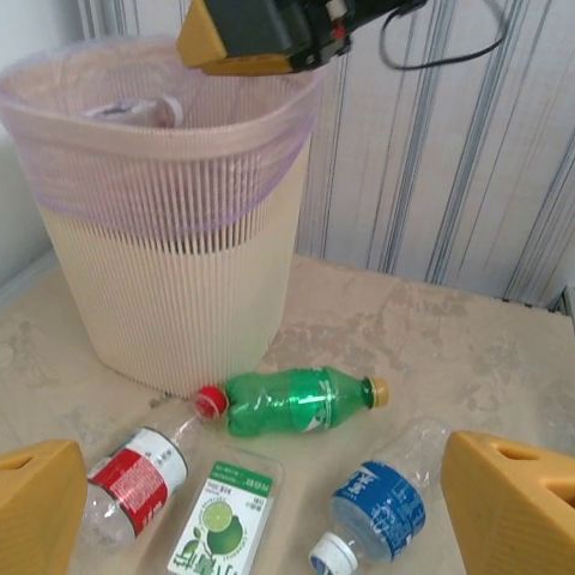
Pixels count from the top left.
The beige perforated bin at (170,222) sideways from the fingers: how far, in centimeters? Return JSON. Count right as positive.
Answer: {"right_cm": -6.5}
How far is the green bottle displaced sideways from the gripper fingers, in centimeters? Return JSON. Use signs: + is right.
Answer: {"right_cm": 3.6}
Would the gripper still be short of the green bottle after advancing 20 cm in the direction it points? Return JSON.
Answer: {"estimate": true}
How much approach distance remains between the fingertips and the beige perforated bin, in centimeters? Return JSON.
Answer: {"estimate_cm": 26.2}
